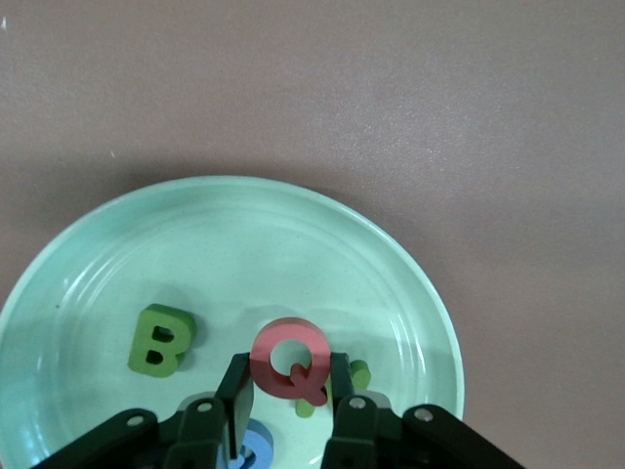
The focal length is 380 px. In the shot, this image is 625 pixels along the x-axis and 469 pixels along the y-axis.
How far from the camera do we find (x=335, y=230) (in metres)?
0.16

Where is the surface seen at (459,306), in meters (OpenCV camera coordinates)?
(0.070, 0.034, 0.181)

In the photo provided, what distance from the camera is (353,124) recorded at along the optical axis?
0.16 metres

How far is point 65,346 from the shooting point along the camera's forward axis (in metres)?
0.17

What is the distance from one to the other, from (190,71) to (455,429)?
161mm

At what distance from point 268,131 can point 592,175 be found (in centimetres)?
14.8

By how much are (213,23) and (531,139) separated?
5.75 inches

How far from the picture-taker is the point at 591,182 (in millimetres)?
172

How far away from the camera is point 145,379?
17.8 centimetres

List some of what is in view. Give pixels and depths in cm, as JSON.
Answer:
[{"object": "pale green plate", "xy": [292, 244], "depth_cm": 16.7}]

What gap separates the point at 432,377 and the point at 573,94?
0.14 metres

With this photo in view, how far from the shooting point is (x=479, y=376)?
7.41 inches

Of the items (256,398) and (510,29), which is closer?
(510,29)

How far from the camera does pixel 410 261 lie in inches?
5.79

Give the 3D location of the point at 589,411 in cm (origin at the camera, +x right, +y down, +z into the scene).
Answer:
(14.2, 9.1, 19.4)

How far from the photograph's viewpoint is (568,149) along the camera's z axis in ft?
0.55

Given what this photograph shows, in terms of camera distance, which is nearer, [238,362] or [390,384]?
[238,362]
